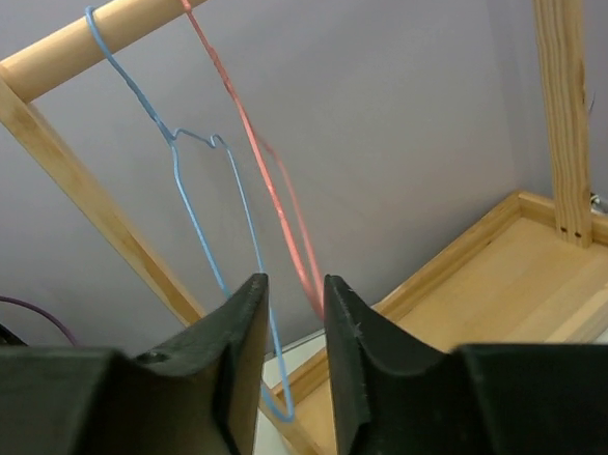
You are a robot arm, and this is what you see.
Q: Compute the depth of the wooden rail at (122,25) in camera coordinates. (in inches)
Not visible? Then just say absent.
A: 11.0
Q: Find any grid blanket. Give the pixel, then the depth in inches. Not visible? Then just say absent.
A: absent
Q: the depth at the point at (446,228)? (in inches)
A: 29.4
